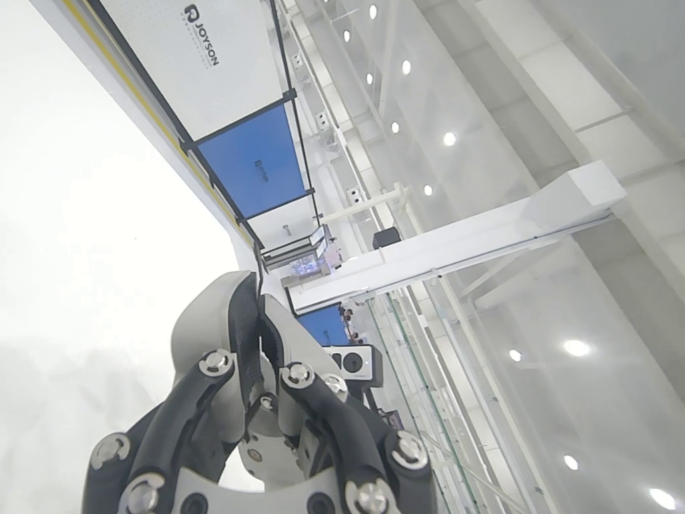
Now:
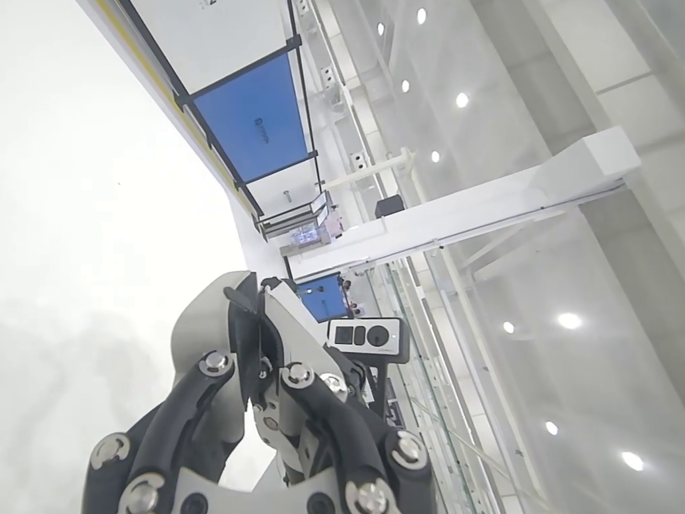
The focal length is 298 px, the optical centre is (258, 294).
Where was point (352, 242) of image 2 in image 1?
[351, 272]
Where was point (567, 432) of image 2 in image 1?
[588, 467]
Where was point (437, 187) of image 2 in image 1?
[432, 219]
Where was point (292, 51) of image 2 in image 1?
[288, 102]
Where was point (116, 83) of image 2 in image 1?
[133, 150]
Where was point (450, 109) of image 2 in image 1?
[438, 147]
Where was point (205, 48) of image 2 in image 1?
[208, 101]
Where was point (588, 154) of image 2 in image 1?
[573, 186]
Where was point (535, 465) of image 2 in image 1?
[554, 502]
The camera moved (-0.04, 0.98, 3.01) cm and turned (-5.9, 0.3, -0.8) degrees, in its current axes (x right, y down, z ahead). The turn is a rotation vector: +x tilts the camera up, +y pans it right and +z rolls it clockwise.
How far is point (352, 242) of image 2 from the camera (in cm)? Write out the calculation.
In image 1: (351, 272)
Lens distortion: small
Without the rotation = (351, 272) rotated by (5.9, -0.3, 0.8) degrees = (351, 242)
Shift in x = 351 − 352 = -1 px, too small to triangulate
Depth by eye ≈ 440.1 cm
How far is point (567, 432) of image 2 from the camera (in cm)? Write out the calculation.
In image 1: (588, 467)
Lens distortion: too large to triangulate
Depth by eye ≈ 388.5 cm
